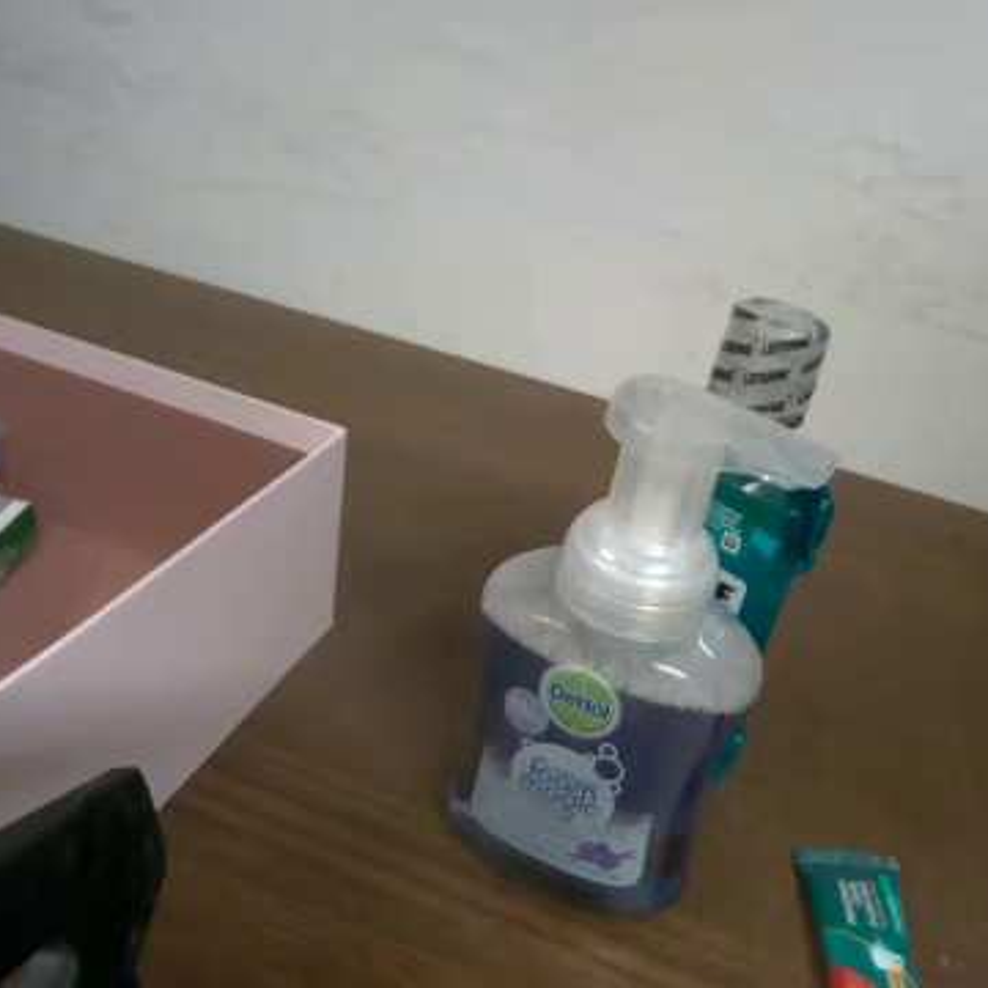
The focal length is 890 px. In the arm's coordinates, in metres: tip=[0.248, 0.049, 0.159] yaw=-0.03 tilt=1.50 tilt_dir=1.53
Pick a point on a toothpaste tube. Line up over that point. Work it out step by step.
Toothpaste tube: at (846, 879)
Going straight down, the gripper lands: below the image
Gap right in the image: about 0.122 m
Gap up in the image: about 0.134 m
Image right, in the arm's axes = (cos(yaw), sin(yaw)) = (cos(-0.03), sin(-0.03)) = (1.000, -0.030)
Image up, in the arm's axes = (-sin(yaw), cos(yaw)) = (0.030, 1.000)
Move = gap right * image right + gap up * image up = 0.122 * (1.000, -0.030) + 0.134 * (0.030, 1.000) = (0.126, 0.130) m
New position = tip + move = (0.248, 0.049) + (0.126, 0.130) = (0.374, 0.179) m
Length of the move = sqrt(0.126^2 + 0.130^2) = 0.181 m
Lined up to begin with (within 0.02 m)? 0.181 >= 0.02, so no
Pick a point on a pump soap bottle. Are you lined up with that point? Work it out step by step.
Pump soap bottle: at (621, 668)
Going straight down, the gripper lands: below the image
Gap right in the image: about 0.024 m
Gap up in the image: about 0.119 m
Image right, in the arm's axes = (cos(yaw), sin(yaw)) = (cos(-0.03), sin(-0.03)) = (1.000, -0.030)
Image up, in the arm's axes = (-sin(yaw), cos(yaw)) = (0.030, 1.000)
Move = gap right * image right + gap up * image up = 0.024 * (1.000, -0.030) + 0.119 * (0.030, 1.000) = (0.028, 0.118) m
New position = tip + move = (0.248, 0.049) + (0.028, 0.118) = (0.276, 0.167) m
Length of the move = sqrt(0.028^2 + 0.118^2) = 0.121 m
Lined up (within 0.02 m)? 0.121 >= 0.02, so no
